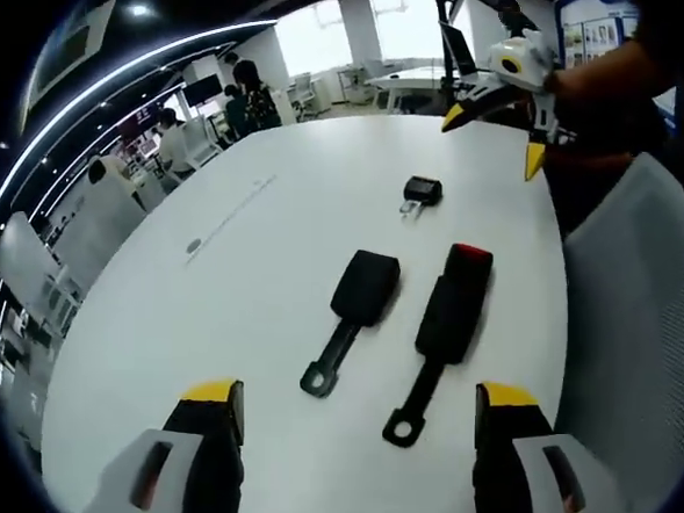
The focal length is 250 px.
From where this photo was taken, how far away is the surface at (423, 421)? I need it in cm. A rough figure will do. about 16 centimetres
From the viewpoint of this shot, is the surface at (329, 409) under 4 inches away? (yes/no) no
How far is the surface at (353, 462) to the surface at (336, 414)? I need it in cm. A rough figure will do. about 5 centimetres
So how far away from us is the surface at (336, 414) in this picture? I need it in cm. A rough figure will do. about 18 centimetres
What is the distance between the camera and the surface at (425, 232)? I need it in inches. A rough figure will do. about 12 inches
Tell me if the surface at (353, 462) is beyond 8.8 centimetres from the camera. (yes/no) yes
